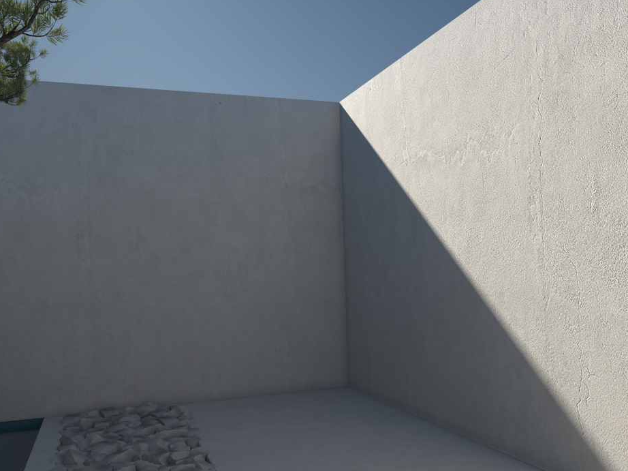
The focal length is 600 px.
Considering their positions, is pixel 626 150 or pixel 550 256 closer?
pixel 626 150

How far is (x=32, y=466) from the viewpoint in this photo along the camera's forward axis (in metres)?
3.58

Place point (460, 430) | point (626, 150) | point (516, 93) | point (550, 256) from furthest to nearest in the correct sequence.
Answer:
1. point (460, 430)
2. point (516, 93)
3. point (550, 256)
4. point (626, 150)

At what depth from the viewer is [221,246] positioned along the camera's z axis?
215 inches

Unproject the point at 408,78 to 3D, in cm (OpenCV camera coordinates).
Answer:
(71, -118, 464)

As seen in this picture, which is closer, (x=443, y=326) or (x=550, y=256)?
(x=550, y=256)

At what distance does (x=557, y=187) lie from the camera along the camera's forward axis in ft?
10.3

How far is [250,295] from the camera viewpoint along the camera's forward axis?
552 cm

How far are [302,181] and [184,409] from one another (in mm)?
2333

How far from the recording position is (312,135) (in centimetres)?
582

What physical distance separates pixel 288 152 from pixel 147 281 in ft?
5.78

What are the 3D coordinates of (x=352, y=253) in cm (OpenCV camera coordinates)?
(36, 17, 566)

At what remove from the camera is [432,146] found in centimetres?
432

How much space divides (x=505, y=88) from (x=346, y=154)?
7.78ft

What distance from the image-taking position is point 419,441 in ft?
12.6

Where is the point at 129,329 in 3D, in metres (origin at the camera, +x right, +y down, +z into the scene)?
(-1.59, 0.81, 5.14)

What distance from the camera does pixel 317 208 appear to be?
19.0 feet

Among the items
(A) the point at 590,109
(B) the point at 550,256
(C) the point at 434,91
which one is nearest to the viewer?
(A) the point at 590,109

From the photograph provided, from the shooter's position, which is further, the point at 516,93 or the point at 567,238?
the point at 516,93

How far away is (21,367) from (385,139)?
3.49 metres

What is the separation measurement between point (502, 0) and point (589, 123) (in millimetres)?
1070

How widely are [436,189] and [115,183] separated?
107 inches

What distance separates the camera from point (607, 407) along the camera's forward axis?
9.22 ft
